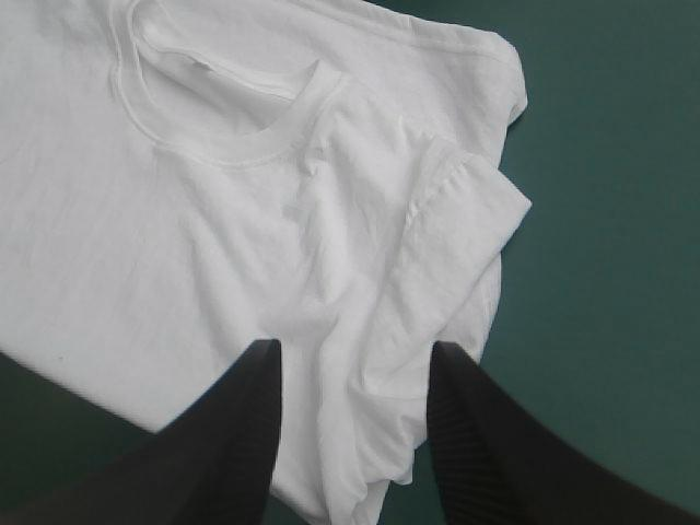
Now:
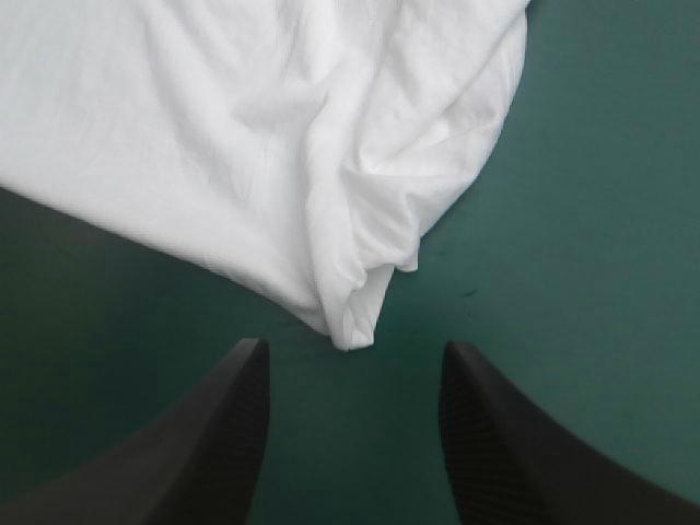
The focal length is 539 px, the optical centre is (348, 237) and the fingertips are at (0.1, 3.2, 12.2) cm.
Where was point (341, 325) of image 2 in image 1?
out of view
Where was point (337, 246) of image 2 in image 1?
[343, 460]
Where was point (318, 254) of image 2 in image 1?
[327, 467]
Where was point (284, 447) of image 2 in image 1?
out of view
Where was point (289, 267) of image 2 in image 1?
[301, 474]
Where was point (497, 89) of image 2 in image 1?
[477, 319]
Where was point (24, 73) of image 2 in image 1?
[89, 283]
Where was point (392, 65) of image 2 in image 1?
[391, 293]
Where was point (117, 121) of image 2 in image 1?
[162, 328]
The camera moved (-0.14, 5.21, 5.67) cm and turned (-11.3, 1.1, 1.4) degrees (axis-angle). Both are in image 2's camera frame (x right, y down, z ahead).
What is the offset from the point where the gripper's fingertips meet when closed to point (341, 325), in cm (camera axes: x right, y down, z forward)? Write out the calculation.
Match in image 1: out of view, so can't triangulate
Depth by eye ≈ 23.1 cm
Right of the camera = (x - centre x) * depth / focal length = (341 - 348) * 23.1 / 539 = -0.3 cm
Down from the camera = (y - centre y) * depth / focal length = (325 - 237) * 23.1 / 539 = 3.8 cm
From the fingertips = (right, down, depth) - fingertips = (-0.3, 3.8, 23.1) - (0.1, 3.2, 12.2) = (-0.4, 0.6, 10.9) cm
Between the fingers? no
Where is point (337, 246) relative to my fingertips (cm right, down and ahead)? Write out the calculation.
Match in image 1: (343, 460)
Lens distortion: small
Without the rotation = (343, 460) rotated by (11.3, -1.1, -1.4) degrees = (337, 344)
Shift in y = 344 - 246 = 98 px
Pixels from centre = 344 - 237 = 107 px
Depth = (focal length * move down - pixels from centre * move ahead) / shift = (539 * 5.21 - 107 * 5.67) / 98 = (2808.19 - 606.69) / 98 = 2201.5 / 98 = 22.5 cm
Right of the camera = (x - centre x) * depth / focal length = (337 - 348) * 22.5 / 539 = -0.5 cm
Down from the camera = (y - centre y) * depth / focal length = (246 - 237) * 22.5 / 539 = 0.4 cm
From the fingertips = (right, down, depth) - fingertips = (-0.5, 0.4, 22.5) - (0.1, 3.2, 12.2) = (-0.6, -2.8, 10.3) cm
Between the fingers? no
